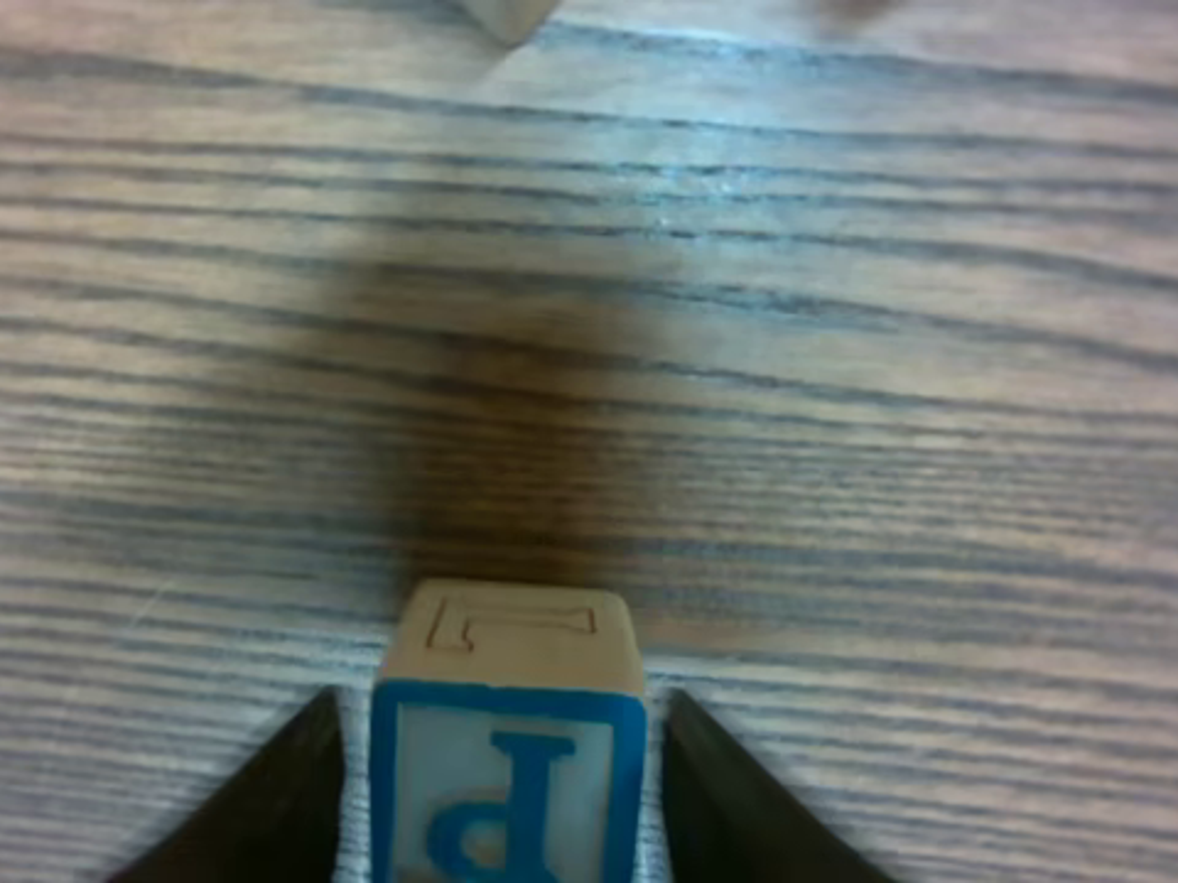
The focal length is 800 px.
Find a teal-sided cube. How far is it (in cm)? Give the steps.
Position in the image: (509, 734)
Edge pixels: (371, 732), (644, 732)
Span in the image = 644 − 371 = 273 px
Real span ≈ 2.9 cm
Distance = focal length × real span / span in the image = 800 × 2.9 / 273 = 8.5 cm
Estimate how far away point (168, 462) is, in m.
0.11
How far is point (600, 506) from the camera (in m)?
0.11
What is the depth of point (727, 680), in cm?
11.4
